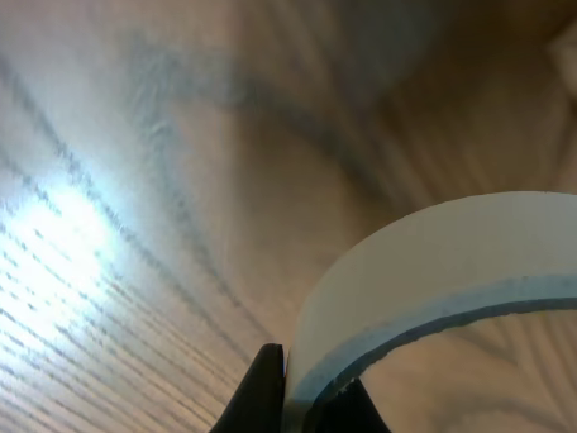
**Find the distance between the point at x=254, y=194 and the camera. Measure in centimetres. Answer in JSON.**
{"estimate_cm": 14.7}

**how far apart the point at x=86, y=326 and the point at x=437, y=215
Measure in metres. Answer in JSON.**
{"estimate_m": 0.138}

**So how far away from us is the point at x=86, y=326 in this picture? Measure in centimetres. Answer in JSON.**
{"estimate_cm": 15.4}

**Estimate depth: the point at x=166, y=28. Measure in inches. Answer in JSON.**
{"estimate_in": 4.8}

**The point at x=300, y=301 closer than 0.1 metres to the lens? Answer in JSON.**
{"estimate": false}

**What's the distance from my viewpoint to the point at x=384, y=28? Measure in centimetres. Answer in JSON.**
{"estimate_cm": 13.4}

